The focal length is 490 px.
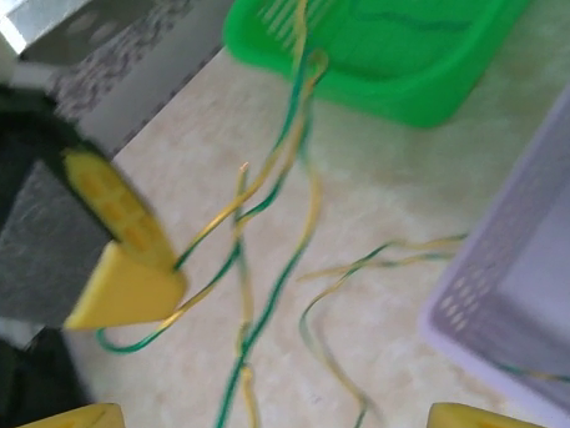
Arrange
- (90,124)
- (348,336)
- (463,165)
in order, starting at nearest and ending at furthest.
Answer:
1. (348,336)
2. (463,165)
3. (90,124)

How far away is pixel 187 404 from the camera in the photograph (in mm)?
427

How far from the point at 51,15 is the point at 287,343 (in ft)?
1.075

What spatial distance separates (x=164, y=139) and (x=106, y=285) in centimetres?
49.4

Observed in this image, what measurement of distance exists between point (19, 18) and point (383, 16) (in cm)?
47.0

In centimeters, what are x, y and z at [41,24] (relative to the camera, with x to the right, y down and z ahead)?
(-6.8, -5.3, 13.9)

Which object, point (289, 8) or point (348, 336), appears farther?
point (289, 8)

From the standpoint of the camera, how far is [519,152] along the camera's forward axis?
15.86 inches

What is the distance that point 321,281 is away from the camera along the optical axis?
1.404ft

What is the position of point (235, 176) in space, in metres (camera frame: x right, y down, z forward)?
(-0.054, -0.040, 0.536)

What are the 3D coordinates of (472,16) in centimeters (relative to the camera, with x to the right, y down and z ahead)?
(18.1, -19.0, 48.7)

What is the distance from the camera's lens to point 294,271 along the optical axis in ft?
1.458

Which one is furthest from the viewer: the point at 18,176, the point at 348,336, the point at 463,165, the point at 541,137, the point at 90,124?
the point at 90,124

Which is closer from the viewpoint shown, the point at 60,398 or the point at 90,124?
the point at 60,398

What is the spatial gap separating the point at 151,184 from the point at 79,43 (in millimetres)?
452

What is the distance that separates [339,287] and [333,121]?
0.597ft

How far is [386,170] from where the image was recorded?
1.484ft

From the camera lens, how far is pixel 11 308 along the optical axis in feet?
0.507

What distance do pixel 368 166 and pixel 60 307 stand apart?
350mm

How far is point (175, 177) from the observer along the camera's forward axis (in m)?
0.580

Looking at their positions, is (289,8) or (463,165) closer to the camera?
(463,165)

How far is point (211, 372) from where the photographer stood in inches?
17.02

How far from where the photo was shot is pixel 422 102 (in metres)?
0.399
